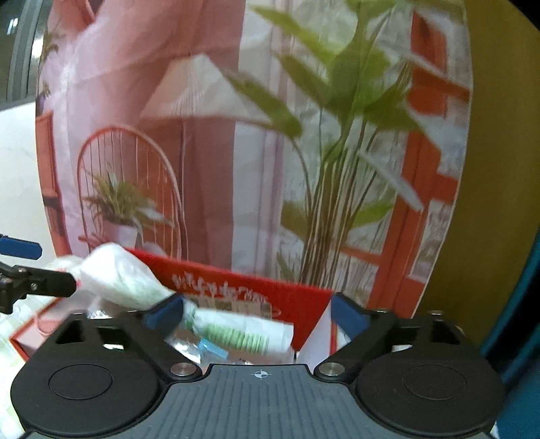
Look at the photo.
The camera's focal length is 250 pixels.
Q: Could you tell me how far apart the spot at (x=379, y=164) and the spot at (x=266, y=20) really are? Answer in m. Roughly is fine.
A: I get 0.31 m.
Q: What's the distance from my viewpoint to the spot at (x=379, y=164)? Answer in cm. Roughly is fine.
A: Somewhere near 35 cm.
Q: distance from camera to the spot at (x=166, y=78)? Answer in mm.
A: I'd estimate 410 mm.
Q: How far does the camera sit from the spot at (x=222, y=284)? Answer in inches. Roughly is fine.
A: The spot at (x=222, y=284) sits about 12 in away.
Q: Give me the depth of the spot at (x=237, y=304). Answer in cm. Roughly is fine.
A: Its depth is about 32 cm.
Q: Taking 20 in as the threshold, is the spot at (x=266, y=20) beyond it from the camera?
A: No
